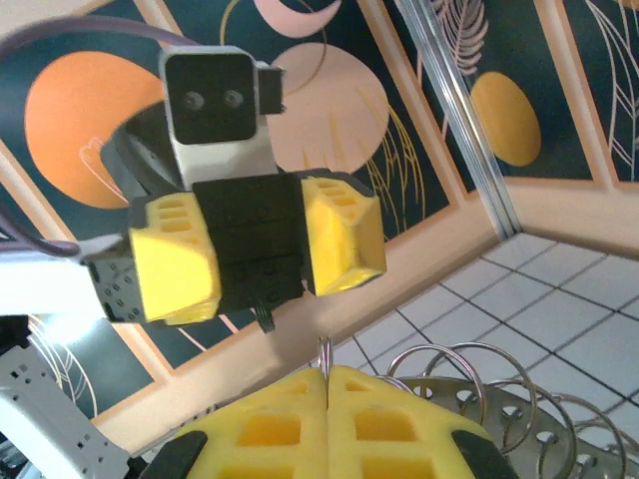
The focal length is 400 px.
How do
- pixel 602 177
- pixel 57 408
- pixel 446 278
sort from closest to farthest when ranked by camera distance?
1. pixel 57 408
2. pixel 602 177
3. pixel 446 278

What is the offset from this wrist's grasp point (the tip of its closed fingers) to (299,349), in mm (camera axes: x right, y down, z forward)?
(-44, 187, 729)

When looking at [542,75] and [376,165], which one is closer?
[542,75]

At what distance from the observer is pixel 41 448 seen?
15.84 inches

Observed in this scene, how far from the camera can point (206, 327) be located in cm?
77.8

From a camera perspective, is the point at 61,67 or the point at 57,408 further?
the point at 61,67

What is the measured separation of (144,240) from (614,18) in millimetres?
560

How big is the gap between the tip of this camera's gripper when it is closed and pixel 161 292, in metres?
0.070

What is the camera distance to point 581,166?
59.7 cm

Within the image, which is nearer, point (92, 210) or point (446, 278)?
point (92, 210)

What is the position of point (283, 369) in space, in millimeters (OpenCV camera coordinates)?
(-75, 263, 822)

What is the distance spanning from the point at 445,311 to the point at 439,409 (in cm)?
65.7

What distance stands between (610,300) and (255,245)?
53.1 centimetres

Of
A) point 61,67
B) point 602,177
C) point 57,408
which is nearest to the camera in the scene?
point 57,408

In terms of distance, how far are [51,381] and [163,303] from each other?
407mm

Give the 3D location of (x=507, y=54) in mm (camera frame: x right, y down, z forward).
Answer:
(294, -295, 609)

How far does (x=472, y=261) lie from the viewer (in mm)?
797

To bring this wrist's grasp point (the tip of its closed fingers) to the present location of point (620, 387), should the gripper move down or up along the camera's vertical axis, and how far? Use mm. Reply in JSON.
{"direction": "down", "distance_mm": 117}

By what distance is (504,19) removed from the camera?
579 mm

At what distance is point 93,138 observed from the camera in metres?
0.676

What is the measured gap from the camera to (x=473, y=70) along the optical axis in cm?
70.1

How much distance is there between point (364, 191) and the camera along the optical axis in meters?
0.179

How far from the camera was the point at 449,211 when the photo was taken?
2.723ft

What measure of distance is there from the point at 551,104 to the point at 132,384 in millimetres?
886

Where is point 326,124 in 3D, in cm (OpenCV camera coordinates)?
(1.5, -22.8, 75.1)

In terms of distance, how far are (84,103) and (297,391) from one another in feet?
2.470

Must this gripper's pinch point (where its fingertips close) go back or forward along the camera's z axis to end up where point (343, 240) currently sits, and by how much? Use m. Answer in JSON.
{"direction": "forward", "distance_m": 0.055}
